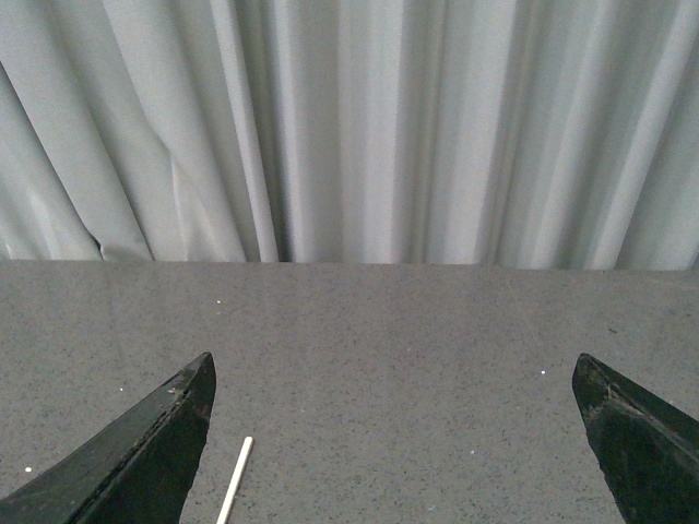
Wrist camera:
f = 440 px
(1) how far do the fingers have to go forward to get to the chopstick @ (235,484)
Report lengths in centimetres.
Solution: 15.1 centimetres.
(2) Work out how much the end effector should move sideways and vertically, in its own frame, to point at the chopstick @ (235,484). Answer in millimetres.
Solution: Left: 107 millimetres, down: 277 millimetres.
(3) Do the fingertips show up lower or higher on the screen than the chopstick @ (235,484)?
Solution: Higher.
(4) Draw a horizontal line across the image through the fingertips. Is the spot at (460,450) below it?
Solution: Yes.
